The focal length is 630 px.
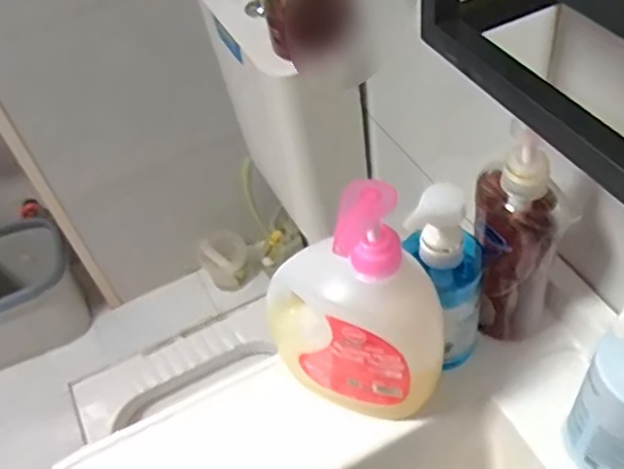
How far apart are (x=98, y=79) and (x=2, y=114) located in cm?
21.1

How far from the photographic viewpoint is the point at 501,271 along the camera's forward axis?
20.86 inches

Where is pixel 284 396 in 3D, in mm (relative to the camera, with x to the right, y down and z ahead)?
(-26, 158, 618)

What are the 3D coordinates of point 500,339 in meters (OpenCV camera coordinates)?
(0.171, 0.095, 0.563)

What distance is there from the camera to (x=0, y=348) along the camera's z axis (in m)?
1.584

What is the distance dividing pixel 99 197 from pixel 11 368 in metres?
0.480

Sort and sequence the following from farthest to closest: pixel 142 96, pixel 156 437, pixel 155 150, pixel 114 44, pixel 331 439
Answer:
pixel 155 150
pixel 142 96
pixel 114 44
pixel 331 439
pixel 156 437

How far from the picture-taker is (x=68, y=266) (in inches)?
60.82

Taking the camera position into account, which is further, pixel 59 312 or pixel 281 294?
pixel 59 312

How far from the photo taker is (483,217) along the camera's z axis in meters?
0.518

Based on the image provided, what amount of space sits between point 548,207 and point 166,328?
1.318 meters

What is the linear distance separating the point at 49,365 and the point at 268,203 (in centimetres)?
69.7

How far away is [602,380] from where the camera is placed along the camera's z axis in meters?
0.424

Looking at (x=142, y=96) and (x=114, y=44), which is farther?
(x=142, y=96)

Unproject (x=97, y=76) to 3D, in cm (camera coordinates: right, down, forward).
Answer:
(-47.7, -35.1, 144.1)

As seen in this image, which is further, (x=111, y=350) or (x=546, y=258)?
(x=111, y=350)

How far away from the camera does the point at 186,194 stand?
1805 mm

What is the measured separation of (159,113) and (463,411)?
1.261 metres

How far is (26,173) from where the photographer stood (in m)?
1.523

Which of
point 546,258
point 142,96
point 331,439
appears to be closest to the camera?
point 546,258

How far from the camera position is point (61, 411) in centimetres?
160.9

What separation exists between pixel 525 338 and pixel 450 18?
31.0 cm

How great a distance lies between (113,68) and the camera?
1.447 meters
